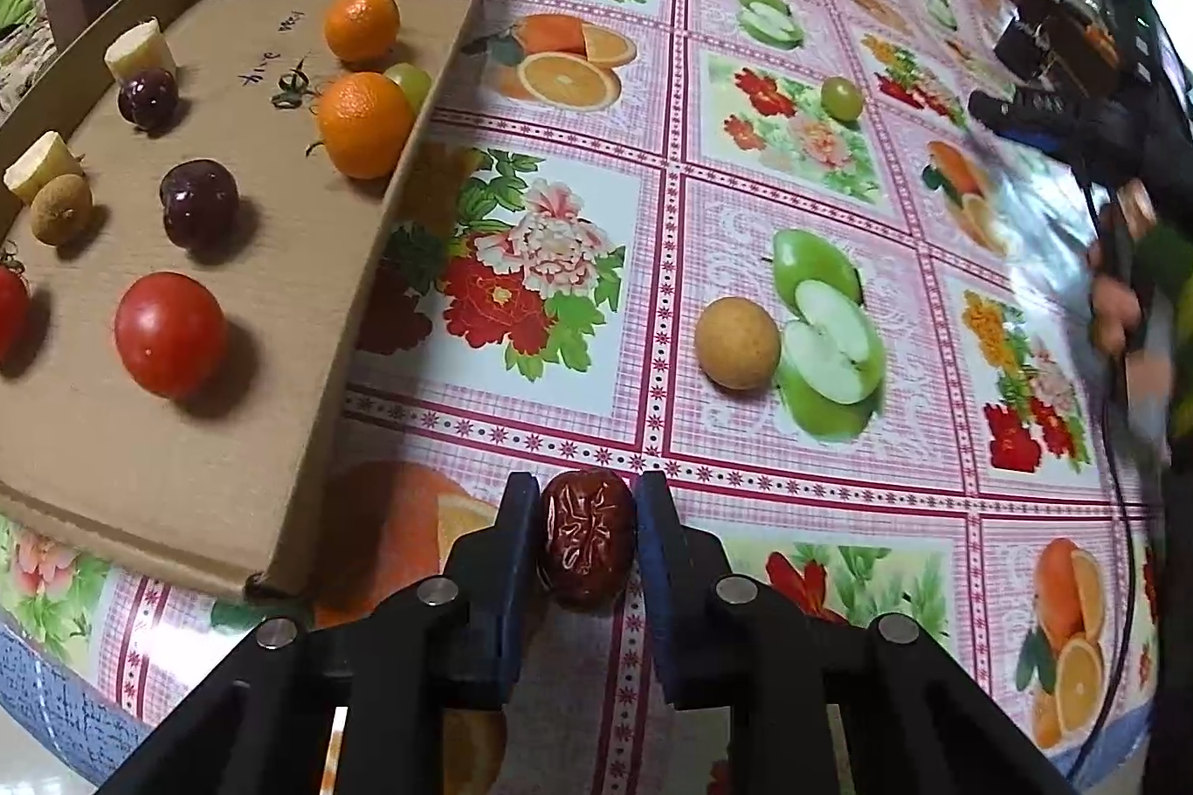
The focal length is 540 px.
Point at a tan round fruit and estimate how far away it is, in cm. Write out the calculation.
Pixel: (736, 345)
Opposite edges: (737, 297), (737, 391)
Apparent size = 391 − 297 = 94 px
Actual size ≈ 2.7 cm
Depth = focal length × actual size / apparent size = 540 × 2.7 / 94 = 15.5 cm
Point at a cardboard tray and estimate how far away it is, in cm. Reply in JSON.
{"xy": [368, 265], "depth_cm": 11.4}
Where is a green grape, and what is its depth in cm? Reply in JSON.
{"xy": [840, 99], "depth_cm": 23.7}
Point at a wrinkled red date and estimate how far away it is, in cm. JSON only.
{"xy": [585, 546], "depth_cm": 10.7}
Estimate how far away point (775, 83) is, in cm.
25.3
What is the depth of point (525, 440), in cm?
14.0
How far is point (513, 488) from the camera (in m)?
0.112
